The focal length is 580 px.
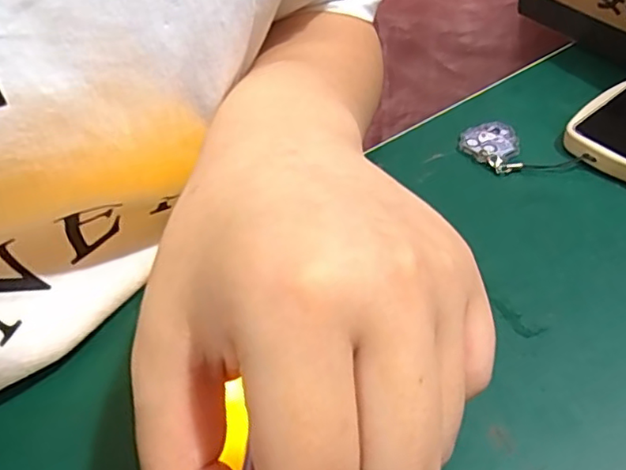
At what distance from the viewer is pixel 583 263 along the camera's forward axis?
0.23 metres

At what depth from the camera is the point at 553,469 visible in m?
0.18

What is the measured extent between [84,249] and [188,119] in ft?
0.22

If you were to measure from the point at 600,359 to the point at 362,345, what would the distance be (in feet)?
0.42

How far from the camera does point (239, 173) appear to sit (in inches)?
6.06

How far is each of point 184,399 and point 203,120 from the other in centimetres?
10.2

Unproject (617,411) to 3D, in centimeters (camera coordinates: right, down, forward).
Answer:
(10.5, 6.2, 18.6)

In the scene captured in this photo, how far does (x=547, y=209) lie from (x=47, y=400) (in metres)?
0.20

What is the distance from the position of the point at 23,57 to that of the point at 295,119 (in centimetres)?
7.0

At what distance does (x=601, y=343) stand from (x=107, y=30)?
19.6 cm

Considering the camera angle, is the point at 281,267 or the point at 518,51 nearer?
the point at 281,267

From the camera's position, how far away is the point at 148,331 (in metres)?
0.15

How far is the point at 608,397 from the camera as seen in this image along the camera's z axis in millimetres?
190

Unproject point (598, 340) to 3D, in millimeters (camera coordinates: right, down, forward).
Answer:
(110, 41, 207)

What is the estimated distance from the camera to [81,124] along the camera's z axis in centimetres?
18.6

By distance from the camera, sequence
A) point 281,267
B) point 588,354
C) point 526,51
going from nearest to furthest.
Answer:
point 281,267 → point 588,354 → point 526,51

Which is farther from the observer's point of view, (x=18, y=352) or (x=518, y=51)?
(x=518, y=51)

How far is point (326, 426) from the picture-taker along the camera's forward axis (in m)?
0.12

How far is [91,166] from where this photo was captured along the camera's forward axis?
0.645ft

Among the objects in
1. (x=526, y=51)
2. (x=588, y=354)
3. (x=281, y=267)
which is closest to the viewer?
(x=281, y=267)

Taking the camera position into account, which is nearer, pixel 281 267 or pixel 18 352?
pixel 281 267

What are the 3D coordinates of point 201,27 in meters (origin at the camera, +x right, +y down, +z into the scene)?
(-0.033, -0.066, 0.194)

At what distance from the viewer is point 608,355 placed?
202mm
